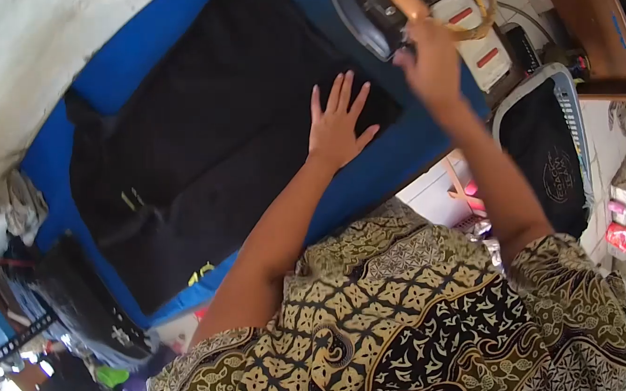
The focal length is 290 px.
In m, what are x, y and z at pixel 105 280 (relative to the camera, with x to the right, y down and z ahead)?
(-0.512, 0.241, 0.575)

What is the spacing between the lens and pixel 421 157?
53.4cm

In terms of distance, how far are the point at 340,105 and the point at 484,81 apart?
1.119 feet

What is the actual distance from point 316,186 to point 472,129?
0.773 feet

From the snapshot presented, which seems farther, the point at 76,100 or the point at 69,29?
the point at 76,100

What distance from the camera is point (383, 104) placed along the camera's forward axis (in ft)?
1.589

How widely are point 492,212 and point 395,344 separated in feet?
0.732

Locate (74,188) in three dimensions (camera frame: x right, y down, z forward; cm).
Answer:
(-55.8, 0.6, 51.2)

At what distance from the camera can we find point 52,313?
0.529m

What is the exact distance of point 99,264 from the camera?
55.3 cm

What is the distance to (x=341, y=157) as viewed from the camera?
0.468 meters

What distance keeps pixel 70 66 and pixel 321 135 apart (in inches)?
21.84

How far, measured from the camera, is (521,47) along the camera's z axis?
0.914 m

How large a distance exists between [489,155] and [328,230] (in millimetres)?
305

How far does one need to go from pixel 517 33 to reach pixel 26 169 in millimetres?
1926

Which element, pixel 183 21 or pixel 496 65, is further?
pixel 496 65

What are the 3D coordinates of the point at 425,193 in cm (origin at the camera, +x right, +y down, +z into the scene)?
(51.8, 0.5, 126.6)

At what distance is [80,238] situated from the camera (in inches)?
21.48

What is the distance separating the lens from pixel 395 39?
43.6 centimetres

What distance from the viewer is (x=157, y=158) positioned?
0.494 meters
